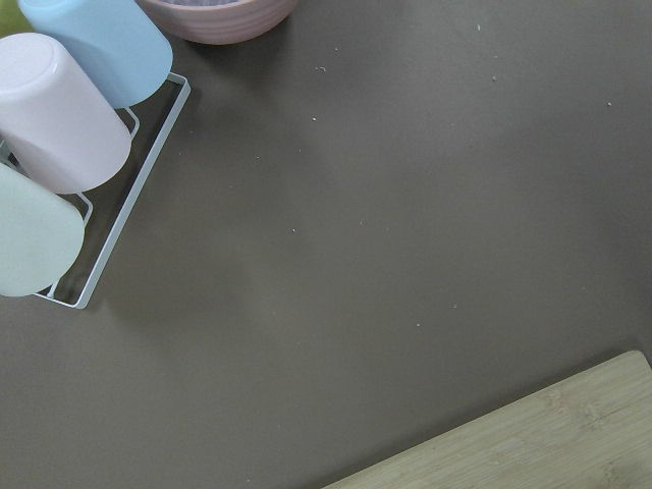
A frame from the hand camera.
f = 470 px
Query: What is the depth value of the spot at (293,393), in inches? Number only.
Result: 15.2
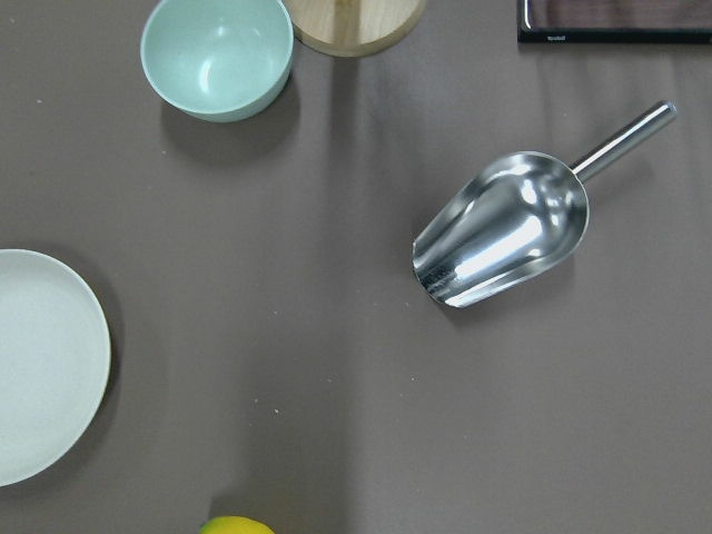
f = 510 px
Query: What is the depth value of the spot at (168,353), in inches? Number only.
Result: 17.8
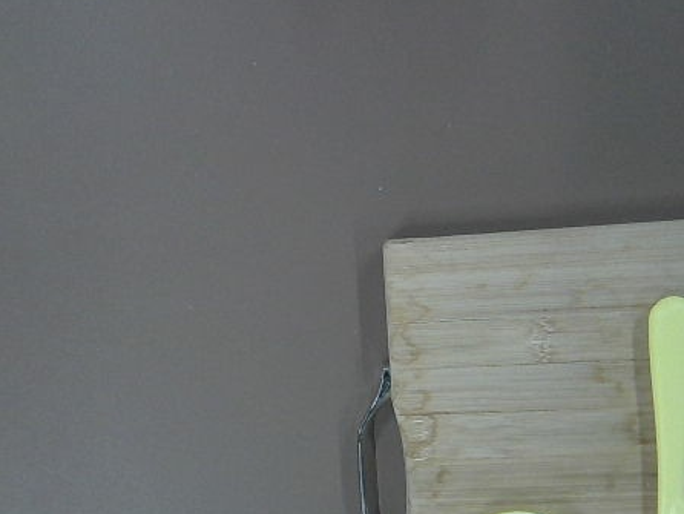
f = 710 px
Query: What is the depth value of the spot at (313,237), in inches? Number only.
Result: 14.3
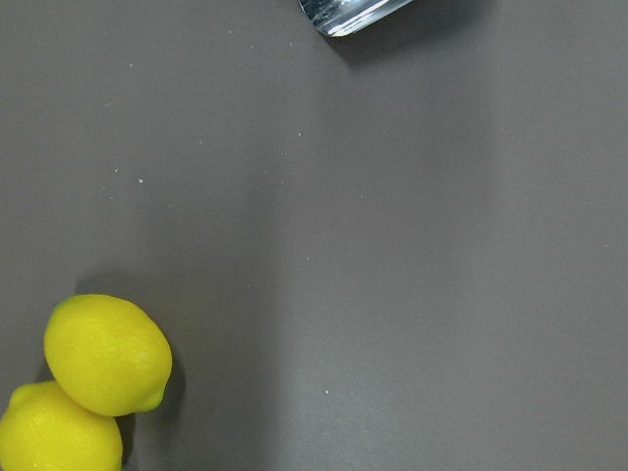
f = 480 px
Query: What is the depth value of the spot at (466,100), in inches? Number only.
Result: 12.7
